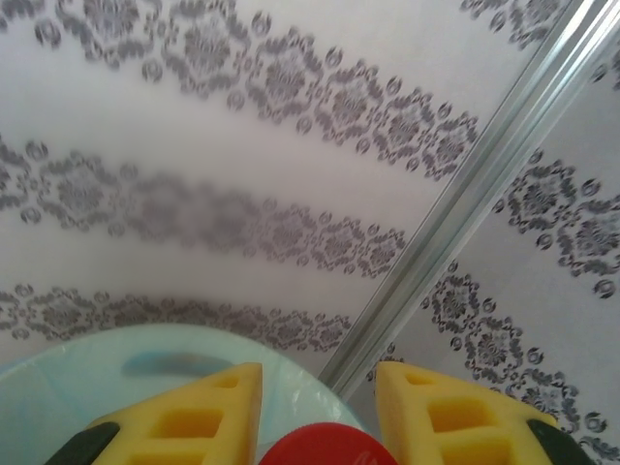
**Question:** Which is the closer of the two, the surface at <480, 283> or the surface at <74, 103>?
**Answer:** the surface at <74, 103>

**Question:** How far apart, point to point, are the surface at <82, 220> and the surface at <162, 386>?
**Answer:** 14.7 centimetres

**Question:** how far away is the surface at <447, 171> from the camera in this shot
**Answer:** 38.7 centimetres

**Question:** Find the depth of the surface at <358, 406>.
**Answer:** 50.2 centimetres

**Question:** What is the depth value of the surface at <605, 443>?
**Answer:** 27.2 centimetres

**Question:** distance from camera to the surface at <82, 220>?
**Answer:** 30.4 centimetres

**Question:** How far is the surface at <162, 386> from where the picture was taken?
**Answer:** 29.6 centimetres

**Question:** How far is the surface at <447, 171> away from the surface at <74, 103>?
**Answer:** 32.8 centimetres

